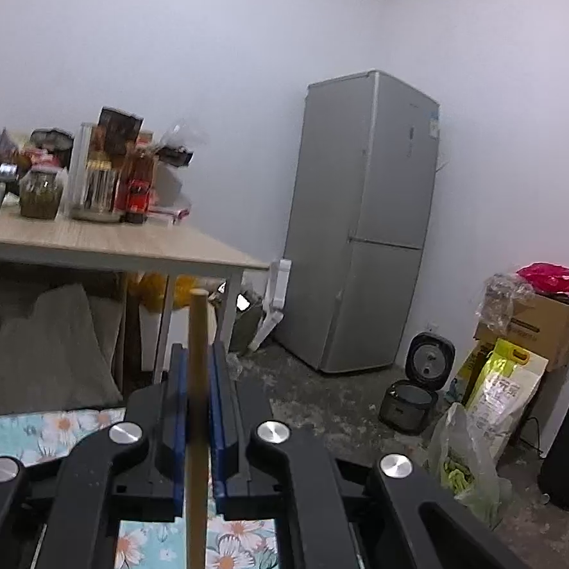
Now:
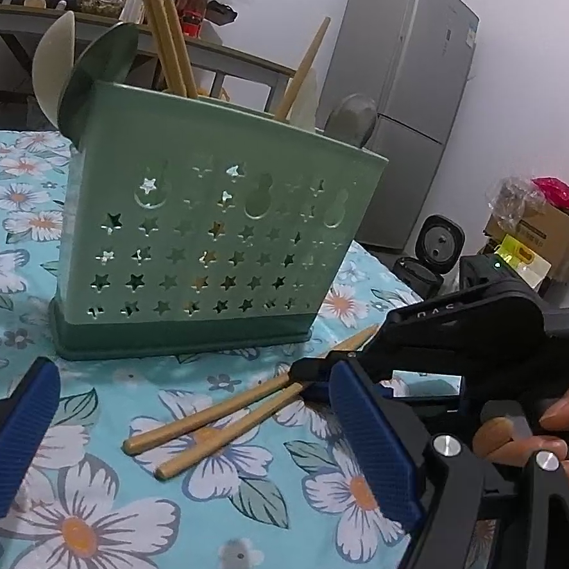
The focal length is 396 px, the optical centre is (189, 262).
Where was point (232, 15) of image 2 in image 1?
[187, 157]
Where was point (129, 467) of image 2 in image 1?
out of view
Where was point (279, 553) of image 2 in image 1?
out of view
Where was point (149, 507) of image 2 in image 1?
out of view
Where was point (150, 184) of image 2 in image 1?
out of view
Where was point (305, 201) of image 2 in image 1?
out of view
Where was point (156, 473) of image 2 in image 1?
out of view
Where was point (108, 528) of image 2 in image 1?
out of view
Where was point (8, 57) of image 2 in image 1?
out of view
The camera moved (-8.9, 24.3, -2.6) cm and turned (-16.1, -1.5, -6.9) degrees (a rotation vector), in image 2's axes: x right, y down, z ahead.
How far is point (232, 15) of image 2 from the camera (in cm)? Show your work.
Same point in image 1: (187, 157)
Lens distortion: too large to triangulate
Depth ≈ 174.0 cm
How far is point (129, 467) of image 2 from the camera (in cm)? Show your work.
Same point in image 1: out of view, so can't triangulate
Depth ≈ 14.8 cm
